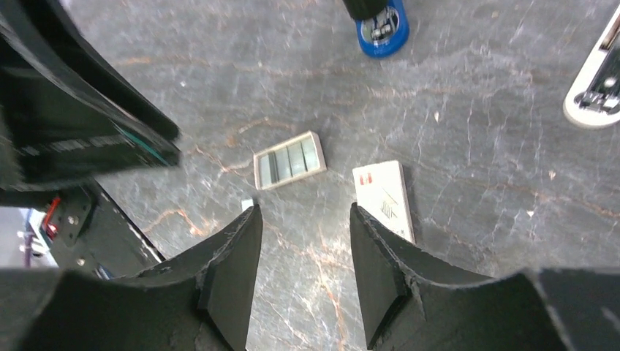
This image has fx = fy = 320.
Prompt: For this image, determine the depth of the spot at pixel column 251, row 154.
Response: 282 millimeters

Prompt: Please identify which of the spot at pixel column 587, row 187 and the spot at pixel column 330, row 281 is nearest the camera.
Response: the spot at pixel column 587, row 187

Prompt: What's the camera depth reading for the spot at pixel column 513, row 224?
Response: 179 millimeters

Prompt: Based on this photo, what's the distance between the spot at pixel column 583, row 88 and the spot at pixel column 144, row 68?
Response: 422 millimeters

